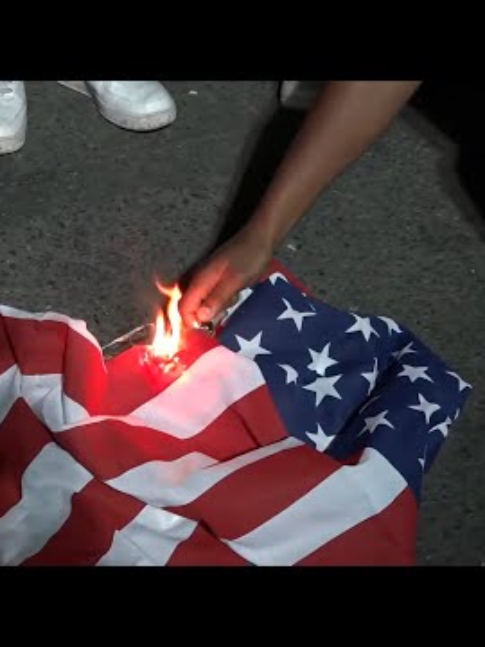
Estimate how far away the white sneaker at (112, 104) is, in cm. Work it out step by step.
Edges: (61, 84), (163, 84)
True size across the view ≈ 23.9 cm
Apparent size = 163 − 61 = 102 px
Focal length ≈ 1220 px
Depth = focal length × true size ÷ apparent size = 1220 × 23.9 ÷ 102 = 285.9 cm
